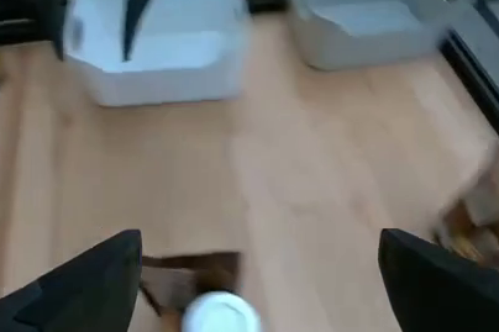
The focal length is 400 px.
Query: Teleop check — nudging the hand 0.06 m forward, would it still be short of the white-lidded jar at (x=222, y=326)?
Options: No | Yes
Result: Yes
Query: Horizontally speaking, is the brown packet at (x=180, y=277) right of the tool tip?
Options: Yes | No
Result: No
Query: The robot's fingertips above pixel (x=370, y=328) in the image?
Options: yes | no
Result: yes
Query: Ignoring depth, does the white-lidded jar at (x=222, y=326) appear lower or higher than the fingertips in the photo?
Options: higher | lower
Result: lower
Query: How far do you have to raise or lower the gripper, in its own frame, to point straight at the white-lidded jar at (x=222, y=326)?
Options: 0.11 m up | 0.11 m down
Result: 0.11 m down
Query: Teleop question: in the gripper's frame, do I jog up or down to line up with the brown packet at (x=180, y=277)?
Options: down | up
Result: down
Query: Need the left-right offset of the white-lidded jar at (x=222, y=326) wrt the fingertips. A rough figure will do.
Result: 0.01 m to the left
